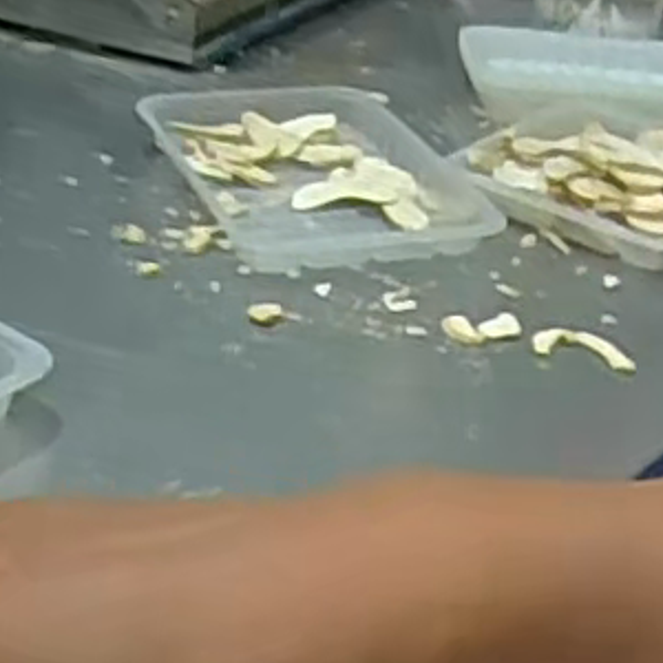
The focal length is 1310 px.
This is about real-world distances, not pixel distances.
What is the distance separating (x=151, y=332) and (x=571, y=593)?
0.280m

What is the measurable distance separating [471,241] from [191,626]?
384 mm

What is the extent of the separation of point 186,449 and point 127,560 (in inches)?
7.88

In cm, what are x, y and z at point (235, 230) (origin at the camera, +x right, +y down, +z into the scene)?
(-4.4, -4.6, 60.6)

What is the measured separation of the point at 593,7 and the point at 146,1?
0.417m

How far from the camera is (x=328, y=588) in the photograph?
0.262 meters

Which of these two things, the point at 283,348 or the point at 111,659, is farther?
the point at 283,348

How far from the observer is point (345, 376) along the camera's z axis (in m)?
0.507

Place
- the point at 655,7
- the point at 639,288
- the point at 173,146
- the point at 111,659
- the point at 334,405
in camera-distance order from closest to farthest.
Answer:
1. the point at 111,659
2. the point at 334,405
3. the point at 639,288
4. the point at 173,146
5. the point at 655,7

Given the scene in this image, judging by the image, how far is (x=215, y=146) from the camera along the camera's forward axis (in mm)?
679

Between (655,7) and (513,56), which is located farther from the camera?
(655,7)

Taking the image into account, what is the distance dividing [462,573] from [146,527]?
0.066 meters

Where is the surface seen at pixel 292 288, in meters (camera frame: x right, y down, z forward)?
(-0.017, -0.019, 0.567)

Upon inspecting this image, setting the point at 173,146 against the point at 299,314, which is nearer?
the point at 299,314

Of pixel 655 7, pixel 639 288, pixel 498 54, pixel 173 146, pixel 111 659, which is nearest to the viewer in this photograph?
pixel 111 659

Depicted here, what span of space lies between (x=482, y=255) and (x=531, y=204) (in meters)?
0.056

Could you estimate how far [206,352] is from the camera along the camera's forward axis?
513 millimetres

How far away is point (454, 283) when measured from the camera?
1.928 ft

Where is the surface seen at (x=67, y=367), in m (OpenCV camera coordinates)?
(-0.099, 0.014, 0.494)

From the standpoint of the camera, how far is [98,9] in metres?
0.911

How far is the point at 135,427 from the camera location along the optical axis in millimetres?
471

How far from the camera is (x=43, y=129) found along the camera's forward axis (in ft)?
2.348

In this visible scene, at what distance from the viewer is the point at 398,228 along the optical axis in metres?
0.623
